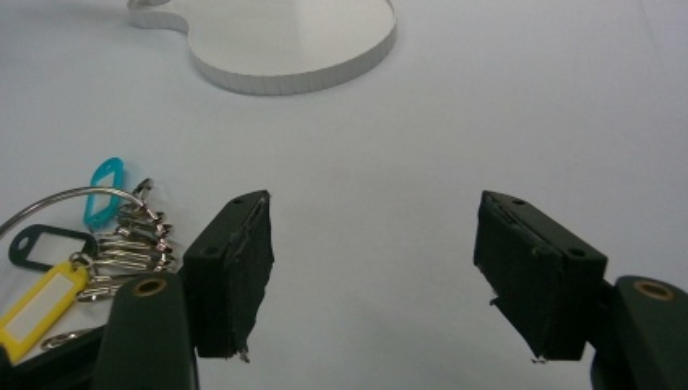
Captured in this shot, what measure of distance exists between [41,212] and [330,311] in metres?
0.173

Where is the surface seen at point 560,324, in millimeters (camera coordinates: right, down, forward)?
(43, 25, 69)

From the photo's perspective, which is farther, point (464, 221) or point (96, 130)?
point (96, 130)

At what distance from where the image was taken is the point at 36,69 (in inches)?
11.49

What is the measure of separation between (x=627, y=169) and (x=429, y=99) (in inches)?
4.59

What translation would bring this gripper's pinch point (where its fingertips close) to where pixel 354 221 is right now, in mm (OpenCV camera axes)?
(-3, 7, 66)

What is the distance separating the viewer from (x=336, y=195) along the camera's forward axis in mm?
189

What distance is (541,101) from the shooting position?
8.86 inches

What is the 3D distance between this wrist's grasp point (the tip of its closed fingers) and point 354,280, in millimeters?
57

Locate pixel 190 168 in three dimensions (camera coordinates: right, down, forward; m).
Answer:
(-0.091, -0.016, 0.209)

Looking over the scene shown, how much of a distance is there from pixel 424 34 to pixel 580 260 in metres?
0.261

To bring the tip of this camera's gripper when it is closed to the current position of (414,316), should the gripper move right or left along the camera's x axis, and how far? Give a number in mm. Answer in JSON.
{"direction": "right", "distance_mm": 21}

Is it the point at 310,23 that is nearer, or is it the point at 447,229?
the point at 447,229

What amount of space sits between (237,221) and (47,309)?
134mm

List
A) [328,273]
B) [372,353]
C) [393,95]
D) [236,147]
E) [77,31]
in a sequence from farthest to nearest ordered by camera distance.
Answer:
[77,31] → [393,95] → [236,147] → [328,273] → [372,353]

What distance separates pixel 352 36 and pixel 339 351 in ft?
0.721

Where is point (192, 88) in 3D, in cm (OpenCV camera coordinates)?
(-11.1, -7.8, 25.9)

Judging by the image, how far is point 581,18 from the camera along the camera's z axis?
284 mm

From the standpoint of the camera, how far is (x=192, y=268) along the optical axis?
0.222ft

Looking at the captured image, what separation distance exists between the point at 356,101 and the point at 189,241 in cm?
13.6

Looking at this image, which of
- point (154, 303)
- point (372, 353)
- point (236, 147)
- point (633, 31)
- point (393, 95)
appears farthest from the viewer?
point (633, 31)

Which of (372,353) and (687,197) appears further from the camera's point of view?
(687,197)

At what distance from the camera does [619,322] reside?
0.198ft

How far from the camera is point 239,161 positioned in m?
0.209

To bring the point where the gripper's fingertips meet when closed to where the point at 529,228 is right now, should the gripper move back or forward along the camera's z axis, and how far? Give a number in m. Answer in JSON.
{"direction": "back", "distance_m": 0.035}

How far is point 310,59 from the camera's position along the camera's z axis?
0.814 feet

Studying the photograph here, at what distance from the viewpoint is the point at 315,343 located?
144mm
